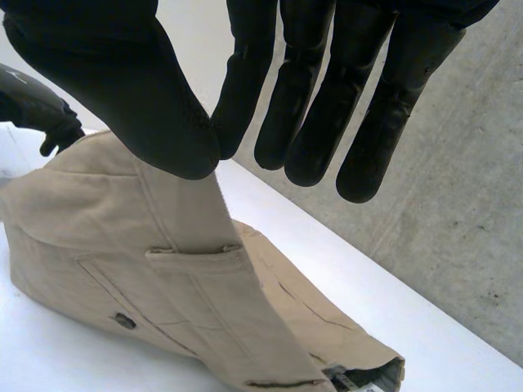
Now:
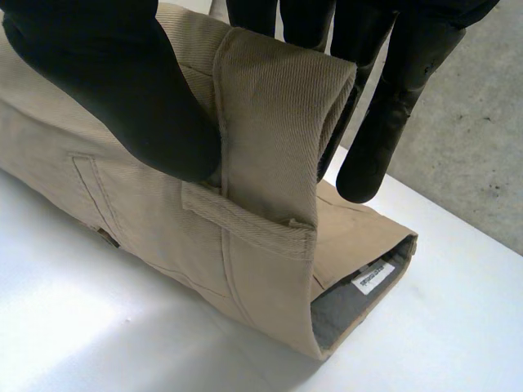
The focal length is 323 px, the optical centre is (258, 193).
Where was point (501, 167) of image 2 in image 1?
[498, 276]
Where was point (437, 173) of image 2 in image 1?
[436, 275]
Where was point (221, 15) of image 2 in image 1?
hidden
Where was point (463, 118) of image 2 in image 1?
[458, 224]
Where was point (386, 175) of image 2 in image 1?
[387, 271]
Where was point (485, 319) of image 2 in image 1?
out of view
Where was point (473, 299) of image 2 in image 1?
out of view
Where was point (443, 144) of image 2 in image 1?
[440, 248]
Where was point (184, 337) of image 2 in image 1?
out of view
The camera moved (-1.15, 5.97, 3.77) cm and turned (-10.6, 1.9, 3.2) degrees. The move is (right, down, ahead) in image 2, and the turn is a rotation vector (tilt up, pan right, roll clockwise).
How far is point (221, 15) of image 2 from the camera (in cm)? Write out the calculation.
Match in image 1: hidden, so can't triangulate
Depth by eye ≈ 84.3 cm
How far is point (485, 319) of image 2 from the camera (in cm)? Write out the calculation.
Match in image 1: out of view, so can't triangulate
Depth by eye ≈ 34.9 cm
